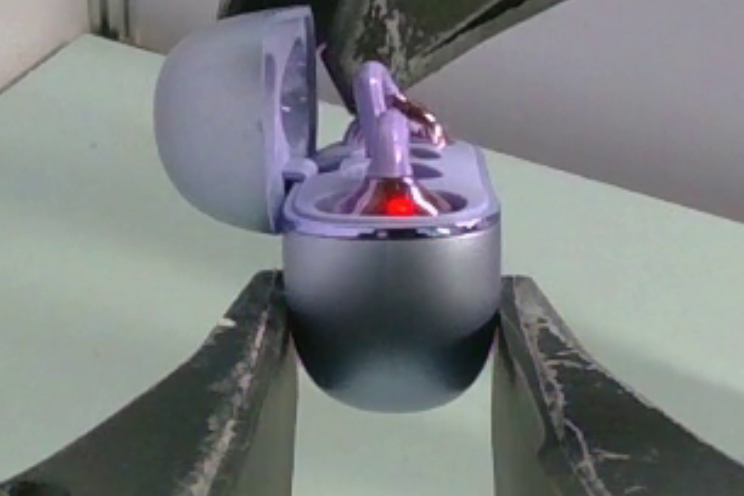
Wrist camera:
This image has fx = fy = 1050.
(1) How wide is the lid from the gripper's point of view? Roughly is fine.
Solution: 2 centimetres
